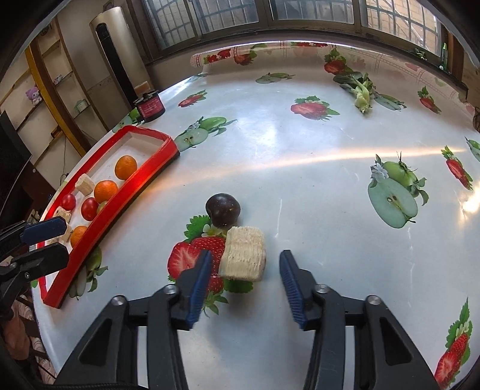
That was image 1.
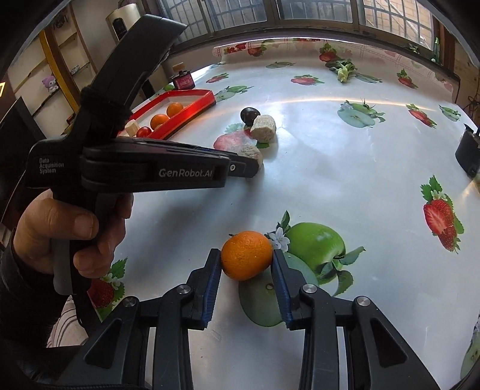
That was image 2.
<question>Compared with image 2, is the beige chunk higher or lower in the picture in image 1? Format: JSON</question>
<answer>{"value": "lower"}</answer>
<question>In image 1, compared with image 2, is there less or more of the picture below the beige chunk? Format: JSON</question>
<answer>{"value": "less"}</answer>
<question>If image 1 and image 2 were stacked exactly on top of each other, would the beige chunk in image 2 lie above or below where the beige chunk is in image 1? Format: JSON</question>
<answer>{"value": "above"}</answer>
